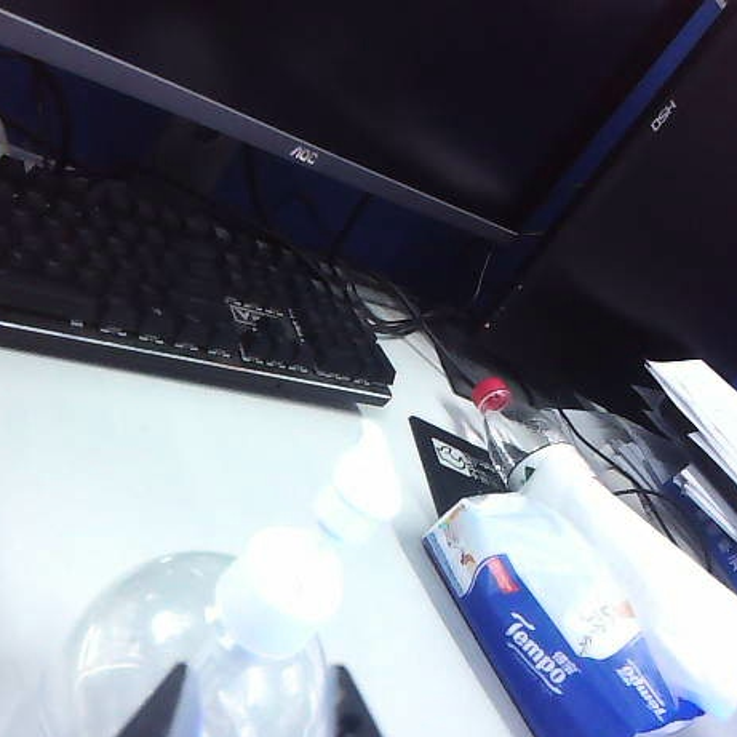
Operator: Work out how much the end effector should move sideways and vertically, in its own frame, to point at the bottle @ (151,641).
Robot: left 4.3cm, down 8.5cm
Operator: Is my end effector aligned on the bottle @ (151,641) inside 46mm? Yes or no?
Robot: no
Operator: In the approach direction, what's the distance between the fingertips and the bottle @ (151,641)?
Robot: 8.0cm
